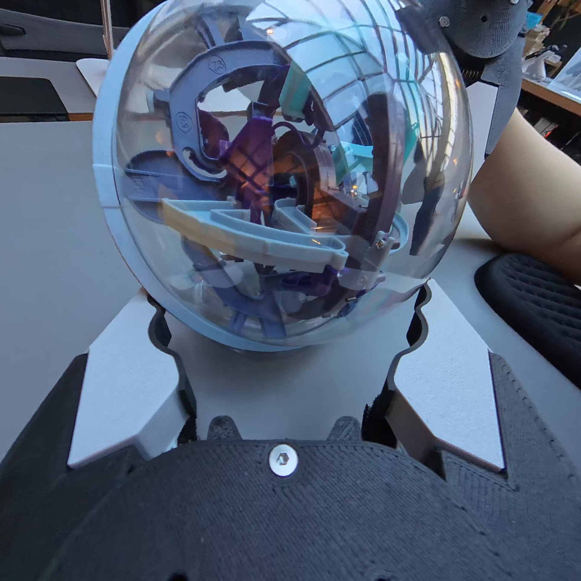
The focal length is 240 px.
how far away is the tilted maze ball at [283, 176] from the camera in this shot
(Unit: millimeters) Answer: Roughly 80 millimeters from the viewpoint.
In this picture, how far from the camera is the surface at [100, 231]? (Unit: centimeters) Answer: The surface at [100, 231] sits about 19.9 centimeters away.
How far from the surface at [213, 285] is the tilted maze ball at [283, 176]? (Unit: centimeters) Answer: My estimate is 4.6 centimeters.
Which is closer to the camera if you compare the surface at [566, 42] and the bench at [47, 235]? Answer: the bench at [47, 235]
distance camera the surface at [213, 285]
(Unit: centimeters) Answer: Approximately 9.1 centimeters.
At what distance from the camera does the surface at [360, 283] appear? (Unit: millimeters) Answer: It's roughly 84 millimeters from the lens.
